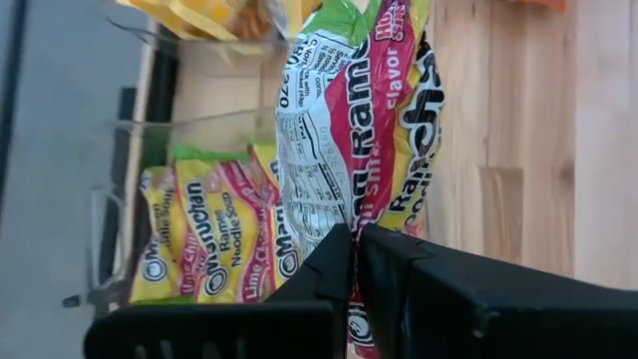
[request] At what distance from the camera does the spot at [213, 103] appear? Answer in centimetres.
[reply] The camera is 35.2 cm from the spot at [213, 103].
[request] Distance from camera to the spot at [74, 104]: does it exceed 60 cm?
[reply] yes
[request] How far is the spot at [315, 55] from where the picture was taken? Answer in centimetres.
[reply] It's 11.0 cm away.
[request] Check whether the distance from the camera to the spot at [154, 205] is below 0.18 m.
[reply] no
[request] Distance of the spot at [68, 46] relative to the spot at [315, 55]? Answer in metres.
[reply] Straight line: 1.663 m.
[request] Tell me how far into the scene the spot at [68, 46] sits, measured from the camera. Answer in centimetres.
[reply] Its depth is about 130.5 cm.
